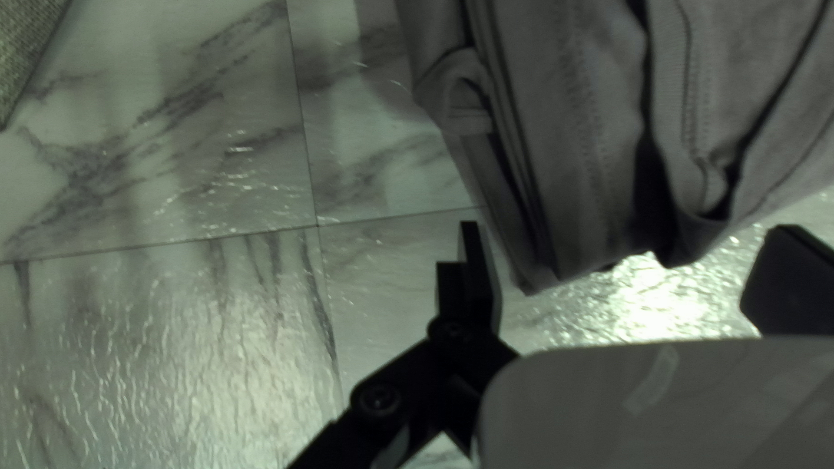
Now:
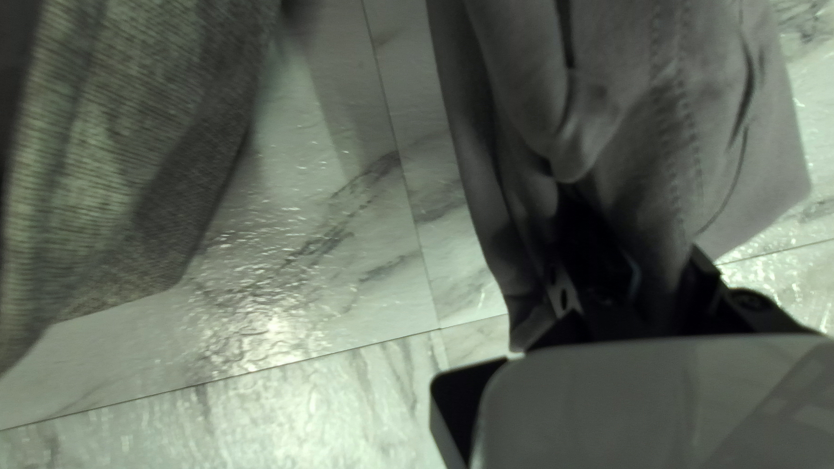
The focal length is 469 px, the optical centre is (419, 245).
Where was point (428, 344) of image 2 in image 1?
[301, 243]
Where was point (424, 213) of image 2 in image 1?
[310, 78]
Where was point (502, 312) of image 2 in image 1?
[394, 213]
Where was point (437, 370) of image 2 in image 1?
[309, 276]
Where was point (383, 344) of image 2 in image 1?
[248, 237]
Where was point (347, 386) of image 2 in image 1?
[198, 284]
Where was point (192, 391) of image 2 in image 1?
[11, 269]
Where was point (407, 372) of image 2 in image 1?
[273, 274]
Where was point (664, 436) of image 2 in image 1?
on the gripper
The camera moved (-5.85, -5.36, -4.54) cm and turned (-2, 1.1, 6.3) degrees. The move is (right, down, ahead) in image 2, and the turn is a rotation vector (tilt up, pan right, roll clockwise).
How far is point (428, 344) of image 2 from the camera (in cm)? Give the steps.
Match in image 1: (301, 243)
Lens distortion: small
Corrected for the turn = (301, 243) rotated by (2, -1.1, -6.3) degrees = (291, 240)
Disparity in x = 291 - 428 = -137 px
Pixels from centre = 291 - 419 = -128 px
Depth = (focal length * move right - pixels from centre * move ahead) / disparity = (469 * (-5.85) - (-128) * (-4.54)) / (-137) = (-2743.65 - 581.12) / (-137) = -3324.77 / (-137) = 24.3 cm
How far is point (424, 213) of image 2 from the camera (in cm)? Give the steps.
Match in image 1: (310, 78)
Lens distortion: small
Corrected for the turn = (310, 78) rotated by (2, -1.1, -6.3) degrees = (280, 72)
Disparity in x = 280 - 424 = -144 px
Pixels from centre = 280 - 419 = -139 px
Depth = (focal length * move right - pixels from centre * move ahead) / disparity = (469 * (-5.85) - (-139) * (-4.54)) / (-144) = (-2743.65 - 631.06) / (-144) = -3374.71 / (-144) = 23.4 cm
